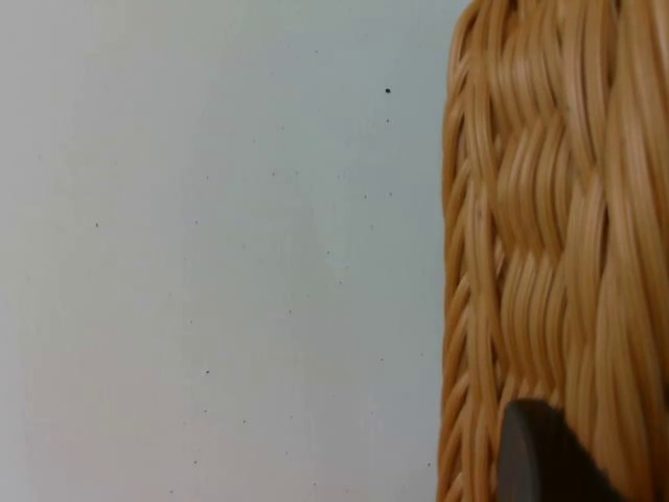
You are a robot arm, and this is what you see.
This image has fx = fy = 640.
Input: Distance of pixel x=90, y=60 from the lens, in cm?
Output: Roughly 23.4 centimeters.
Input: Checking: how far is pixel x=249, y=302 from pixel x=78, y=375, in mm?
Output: About 67 millimeters, straight-line.
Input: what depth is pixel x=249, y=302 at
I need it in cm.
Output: Estimated at 25.5 centimeters.
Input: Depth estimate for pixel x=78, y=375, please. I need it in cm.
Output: Roughly 22.2 centimeters.
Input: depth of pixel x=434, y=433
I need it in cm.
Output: Close to 29.5 centimeters.
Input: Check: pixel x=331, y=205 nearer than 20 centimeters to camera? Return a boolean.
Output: False
